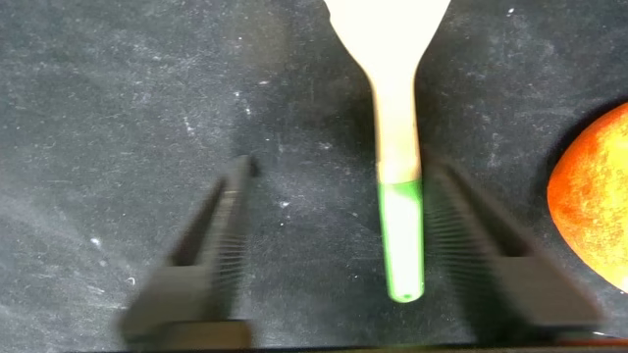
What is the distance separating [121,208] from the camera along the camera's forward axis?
13.0 cm

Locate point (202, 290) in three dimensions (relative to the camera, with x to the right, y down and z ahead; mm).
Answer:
(-24, 26, 71)

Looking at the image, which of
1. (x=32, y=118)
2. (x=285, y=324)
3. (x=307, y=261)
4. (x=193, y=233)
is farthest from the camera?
(x=285, y=324)

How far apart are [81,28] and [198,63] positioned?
1.40 inches

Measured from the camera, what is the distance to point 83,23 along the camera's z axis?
95mm

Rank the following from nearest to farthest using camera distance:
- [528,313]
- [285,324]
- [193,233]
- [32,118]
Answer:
[528,313], [193,233], [32,118], [285,324]

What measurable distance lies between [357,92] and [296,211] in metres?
0.054

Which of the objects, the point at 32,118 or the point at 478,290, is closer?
the point at 478,290

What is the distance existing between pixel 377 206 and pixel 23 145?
0.451ft

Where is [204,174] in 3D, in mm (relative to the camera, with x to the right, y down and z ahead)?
(-40, 0, 123)

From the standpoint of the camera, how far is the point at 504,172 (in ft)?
0.415

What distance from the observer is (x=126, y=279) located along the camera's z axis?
15.2cm

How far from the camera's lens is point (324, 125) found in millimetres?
115

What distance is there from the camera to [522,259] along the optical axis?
0.077 metres

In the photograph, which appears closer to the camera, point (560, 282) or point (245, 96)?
point (560, 282)

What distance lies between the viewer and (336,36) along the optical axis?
0.325 ft

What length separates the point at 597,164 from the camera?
0.100 meters

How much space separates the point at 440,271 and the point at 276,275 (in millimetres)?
80

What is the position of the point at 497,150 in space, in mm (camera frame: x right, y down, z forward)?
(73, -10, 121)

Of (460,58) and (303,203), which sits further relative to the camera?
(303,203)

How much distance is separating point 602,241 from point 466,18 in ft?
0.272

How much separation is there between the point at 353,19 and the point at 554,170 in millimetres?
95

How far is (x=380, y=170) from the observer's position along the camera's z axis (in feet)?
0.372
